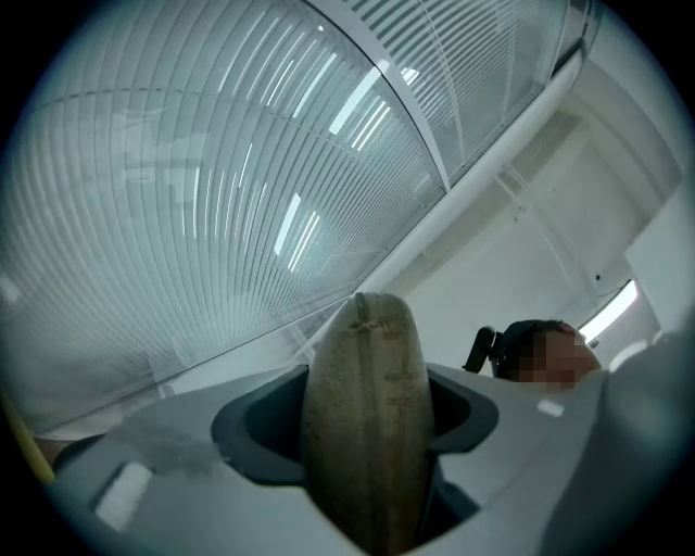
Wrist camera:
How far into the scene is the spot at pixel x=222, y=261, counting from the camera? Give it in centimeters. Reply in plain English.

The depth is 33.7 centimetres.

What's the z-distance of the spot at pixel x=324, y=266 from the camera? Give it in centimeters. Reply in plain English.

It's roughly 74.2 centimetres from the lens.

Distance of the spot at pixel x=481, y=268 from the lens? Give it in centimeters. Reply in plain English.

168.0 centimetres.

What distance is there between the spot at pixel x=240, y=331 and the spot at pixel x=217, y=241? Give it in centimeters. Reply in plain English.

Roughly 54.7 centimetres.

